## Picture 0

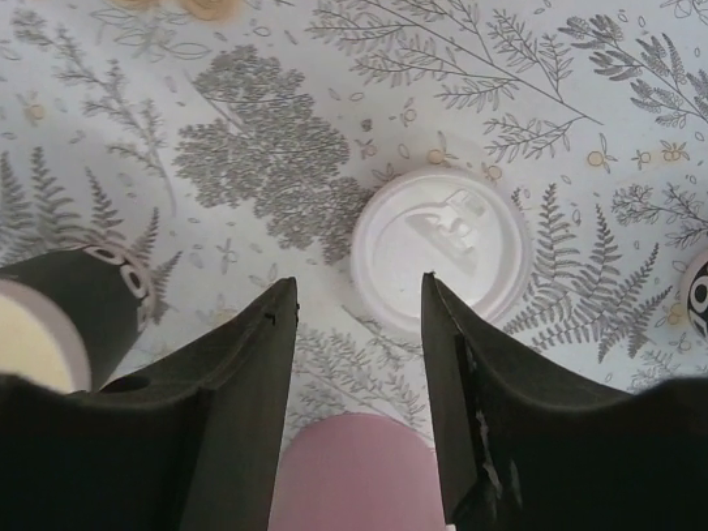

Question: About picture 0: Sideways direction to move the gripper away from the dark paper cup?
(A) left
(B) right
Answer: (B)

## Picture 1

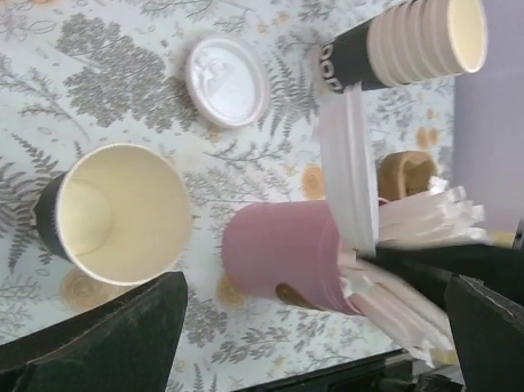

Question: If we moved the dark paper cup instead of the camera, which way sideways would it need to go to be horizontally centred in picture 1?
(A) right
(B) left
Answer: (B)

